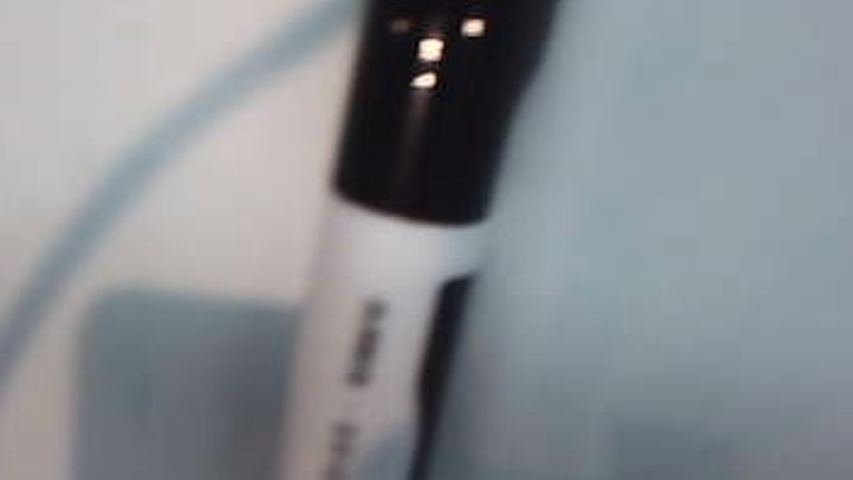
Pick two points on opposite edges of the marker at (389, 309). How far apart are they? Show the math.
Real size: about 1.4 cm
Endpoints: (310, 293), (458, 324)
Apparent size = sqrt((458 - 310)^2 + (324 - 293)^2) = 151 px
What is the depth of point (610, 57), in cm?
10.1
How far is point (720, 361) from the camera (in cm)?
10.4
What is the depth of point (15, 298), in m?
0.122
